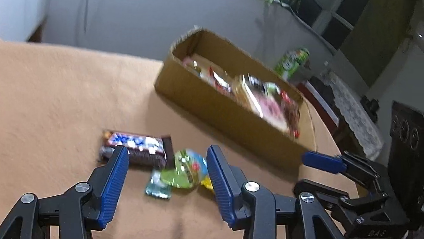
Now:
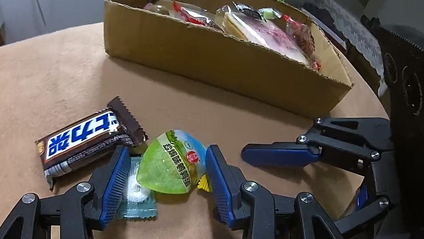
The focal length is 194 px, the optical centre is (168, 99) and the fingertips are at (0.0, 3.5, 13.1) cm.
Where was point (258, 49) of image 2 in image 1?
[254, 117]
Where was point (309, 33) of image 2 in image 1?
[297, 109]
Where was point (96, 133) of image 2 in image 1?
[147, 147]
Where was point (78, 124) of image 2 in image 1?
[137, 135]
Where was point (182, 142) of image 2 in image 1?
[190, 157]
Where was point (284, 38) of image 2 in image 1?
[276, 110]
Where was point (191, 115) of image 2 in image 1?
[204, 148]
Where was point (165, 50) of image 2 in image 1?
[197, 101]
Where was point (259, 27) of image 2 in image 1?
[261, 98]
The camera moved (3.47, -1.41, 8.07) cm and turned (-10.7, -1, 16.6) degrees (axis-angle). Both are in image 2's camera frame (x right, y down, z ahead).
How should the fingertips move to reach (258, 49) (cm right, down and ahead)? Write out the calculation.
Match in image 1: (254, 117)
Lens distortion: too large to triangulate
Depth ≈ 12.8 cm
Right of the camera ≈ 6.5 cm
Down from the camera ≈ -3.6 cm
Offset = (right, down, depth) - fingertips = (6.5, -3.6, 12.8) - (0.0, 3.5, 13.1) = (6.5, -7.1, -0.3) cm
Between the fingers? no
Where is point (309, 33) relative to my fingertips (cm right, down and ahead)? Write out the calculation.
Match in image 1: (297, 109)
Lens distortion: too large to triangulate
Depth ≈ 19.4 cm
Right of the camera ≈ 18.3 cm
Down from the camera ≈ -8.5 cm
Offset = (right, down, depth) - fingertips = (18.3, -8.5, 19.4) - (0.0, 3.5, 13.1) = (18.3, -12.0, 6.3) cm
Between the fingers? no
